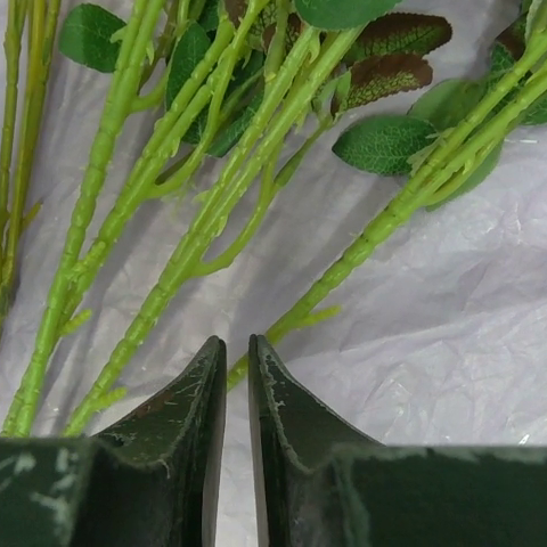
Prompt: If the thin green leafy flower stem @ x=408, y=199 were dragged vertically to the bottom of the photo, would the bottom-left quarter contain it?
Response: no

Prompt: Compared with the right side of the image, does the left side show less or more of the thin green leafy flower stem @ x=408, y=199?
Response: less

